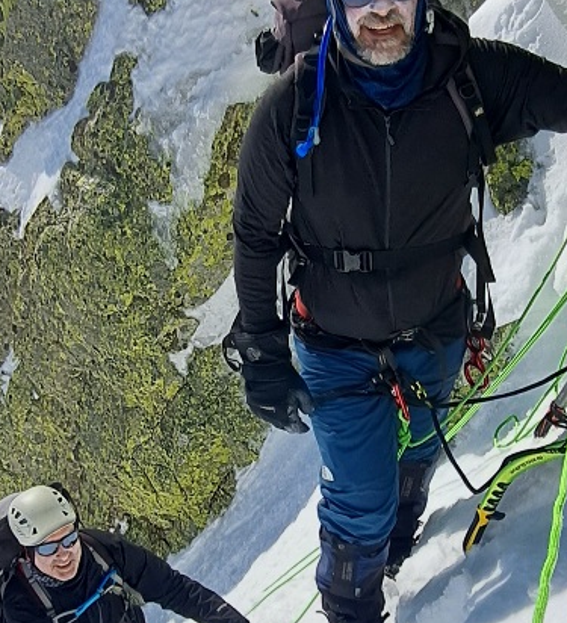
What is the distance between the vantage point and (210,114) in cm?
801

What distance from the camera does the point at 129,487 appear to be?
8.80 meters

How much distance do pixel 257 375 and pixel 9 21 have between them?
27.6 feet

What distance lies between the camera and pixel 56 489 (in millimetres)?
4782

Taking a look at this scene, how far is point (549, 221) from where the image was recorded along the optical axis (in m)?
5.55

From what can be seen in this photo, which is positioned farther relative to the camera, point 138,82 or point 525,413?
point 138,82

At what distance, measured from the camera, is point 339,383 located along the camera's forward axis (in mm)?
3318

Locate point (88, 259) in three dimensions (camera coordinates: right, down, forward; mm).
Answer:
(-1928, -516, 8722)

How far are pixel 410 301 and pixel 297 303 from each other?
493mm

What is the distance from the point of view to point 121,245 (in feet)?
27.6

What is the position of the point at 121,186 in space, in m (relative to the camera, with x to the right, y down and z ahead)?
(-1.55, -1.20, 8.46)

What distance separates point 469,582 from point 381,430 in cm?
65

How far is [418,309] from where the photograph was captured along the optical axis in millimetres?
3243

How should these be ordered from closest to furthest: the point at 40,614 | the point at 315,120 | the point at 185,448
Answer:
1. the point at 315,120
2. the point at 40,614
3. the point at 185,448

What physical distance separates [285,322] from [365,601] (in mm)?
1117

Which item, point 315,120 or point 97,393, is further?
point 97,393

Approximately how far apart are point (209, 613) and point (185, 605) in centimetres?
15

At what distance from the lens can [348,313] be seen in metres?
3.21

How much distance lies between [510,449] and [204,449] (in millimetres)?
4142

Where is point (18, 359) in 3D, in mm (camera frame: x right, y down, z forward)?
(-3119, 560, 10404)

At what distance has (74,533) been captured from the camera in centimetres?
469

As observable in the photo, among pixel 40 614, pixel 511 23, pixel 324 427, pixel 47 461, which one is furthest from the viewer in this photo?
pixel 47 461

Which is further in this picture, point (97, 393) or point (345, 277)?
point (97, 393)
